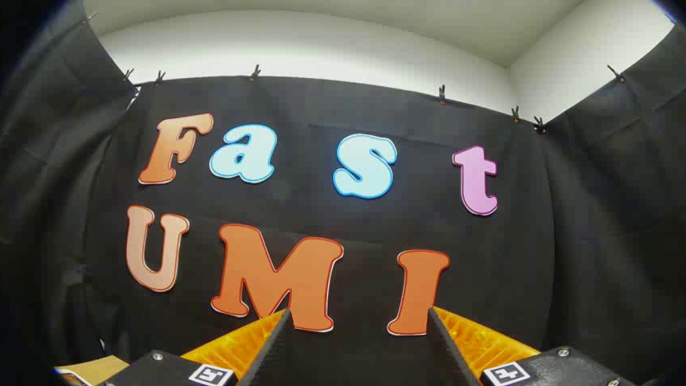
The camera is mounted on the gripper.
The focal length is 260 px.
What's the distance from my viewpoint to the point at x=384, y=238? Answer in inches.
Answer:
29.1 inches or so.
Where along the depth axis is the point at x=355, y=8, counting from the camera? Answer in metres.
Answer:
1.803 metres from the camera.
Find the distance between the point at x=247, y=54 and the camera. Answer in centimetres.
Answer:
Approximately 162.5 centimetres.
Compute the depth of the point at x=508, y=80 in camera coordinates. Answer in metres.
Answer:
Around 1.976 metres.
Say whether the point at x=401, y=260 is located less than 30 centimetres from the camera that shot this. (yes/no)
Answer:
no
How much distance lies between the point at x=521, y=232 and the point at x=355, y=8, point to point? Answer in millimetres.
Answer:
2369 millimetres or so.
